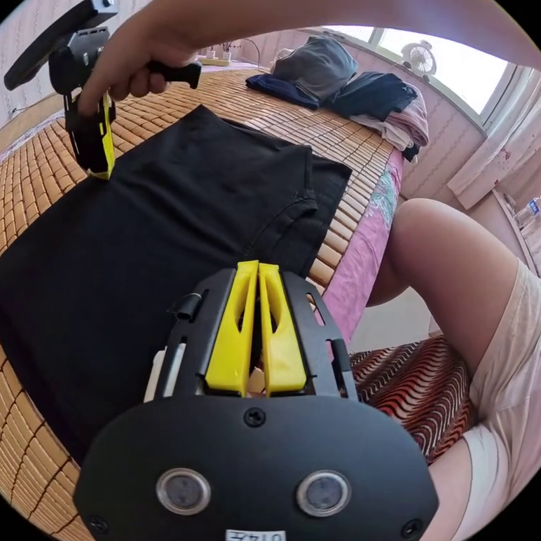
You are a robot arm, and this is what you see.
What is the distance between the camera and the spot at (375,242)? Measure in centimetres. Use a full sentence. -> In camera coordinates, the spot at (375,242) has a depth of 27.2 cm.
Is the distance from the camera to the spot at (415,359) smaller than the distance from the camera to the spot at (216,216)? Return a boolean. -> False
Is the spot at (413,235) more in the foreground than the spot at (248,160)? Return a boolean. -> False
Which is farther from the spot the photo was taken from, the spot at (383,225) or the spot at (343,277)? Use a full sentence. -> Ranking the spot at (383,225) and the spot at (343,277) by depth, the farther comes out as the spot at (383,225).
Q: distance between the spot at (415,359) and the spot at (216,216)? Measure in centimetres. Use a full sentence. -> The spot at (415,359) and the spot at (216,216) are 45.3 cm apart.
